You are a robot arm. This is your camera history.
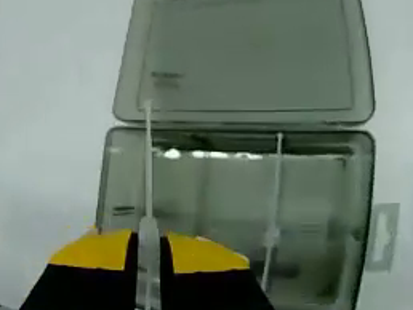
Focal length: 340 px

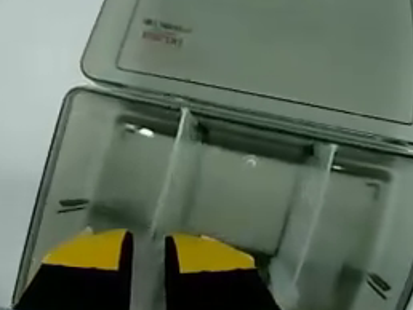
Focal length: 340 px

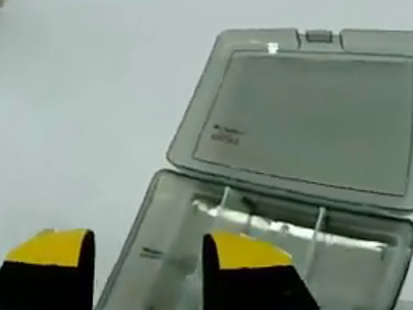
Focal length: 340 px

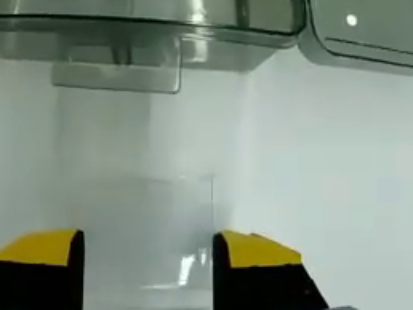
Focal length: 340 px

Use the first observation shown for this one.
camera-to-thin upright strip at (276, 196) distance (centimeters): 21.9
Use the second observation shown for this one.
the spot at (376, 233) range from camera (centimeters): 15.1
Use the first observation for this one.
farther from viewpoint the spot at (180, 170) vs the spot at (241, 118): spot at (180, 170)
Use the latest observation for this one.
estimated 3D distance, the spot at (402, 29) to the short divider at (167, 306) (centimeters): 15.8
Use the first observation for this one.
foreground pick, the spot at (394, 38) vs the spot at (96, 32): spot at (394, 38)
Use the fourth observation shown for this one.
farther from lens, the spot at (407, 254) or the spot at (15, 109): spot at (407, 254)
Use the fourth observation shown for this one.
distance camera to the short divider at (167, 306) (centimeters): 13.1
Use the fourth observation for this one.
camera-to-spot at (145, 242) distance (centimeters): 13.0
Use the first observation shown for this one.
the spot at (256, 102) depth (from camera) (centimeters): 20.1
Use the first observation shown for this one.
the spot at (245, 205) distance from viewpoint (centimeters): 22.4
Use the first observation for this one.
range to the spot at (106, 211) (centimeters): 21.1
